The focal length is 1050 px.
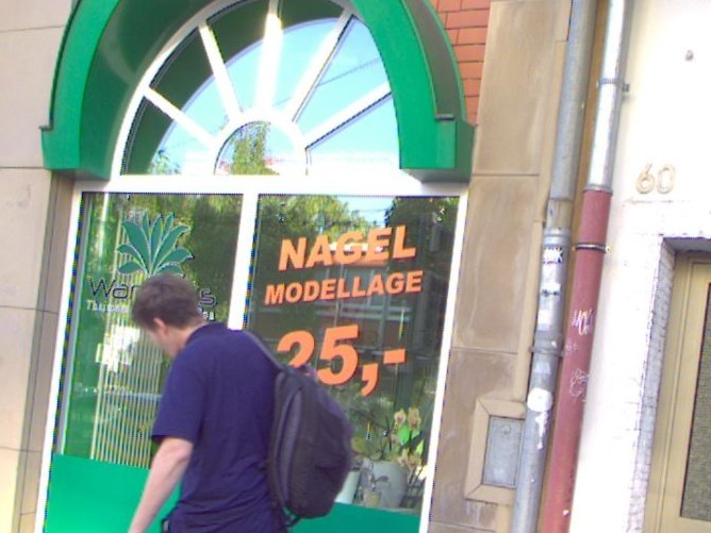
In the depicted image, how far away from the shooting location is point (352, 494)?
3.54 m

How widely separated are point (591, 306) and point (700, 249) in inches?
20.5

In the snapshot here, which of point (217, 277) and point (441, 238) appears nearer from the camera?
point (441, 238)

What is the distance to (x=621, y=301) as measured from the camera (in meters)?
4.29

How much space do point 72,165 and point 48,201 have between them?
0.29m

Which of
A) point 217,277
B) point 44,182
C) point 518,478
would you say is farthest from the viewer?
point 217,277

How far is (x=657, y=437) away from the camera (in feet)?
14.2

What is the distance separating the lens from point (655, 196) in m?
4.30

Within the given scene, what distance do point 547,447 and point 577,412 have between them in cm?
21

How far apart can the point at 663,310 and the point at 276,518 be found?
6.09 ft

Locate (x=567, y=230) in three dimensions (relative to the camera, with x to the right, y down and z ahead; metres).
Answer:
(0.86, -0.13, 4.30)

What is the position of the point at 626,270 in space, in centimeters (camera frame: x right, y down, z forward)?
(110, 2, 430)

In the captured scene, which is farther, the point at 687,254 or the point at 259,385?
the point at 687,254

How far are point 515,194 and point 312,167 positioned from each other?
1113mm

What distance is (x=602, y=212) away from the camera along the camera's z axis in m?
4.21

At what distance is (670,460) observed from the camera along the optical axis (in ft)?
14.1

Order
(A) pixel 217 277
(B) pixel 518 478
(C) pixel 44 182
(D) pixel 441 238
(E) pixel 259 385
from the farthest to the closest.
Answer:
1. (A) pixel 217 277
2. (D) pixel 441 238
3. (C) pixel 44 182
4. (B) pixel 518 478
5. (E) pixel 259 385

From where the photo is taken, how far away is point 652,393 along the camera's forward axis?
13.9 feet

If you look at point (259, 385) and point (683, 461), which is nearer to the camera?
point (259, 385)

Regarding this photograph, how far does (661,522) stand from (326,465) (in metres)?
1.65

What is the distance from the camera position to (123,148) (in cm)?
568

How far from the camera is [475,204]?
458 cm

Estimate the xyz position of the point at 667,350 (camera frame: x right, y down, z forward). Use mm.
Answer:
(1309, 338, 4368)
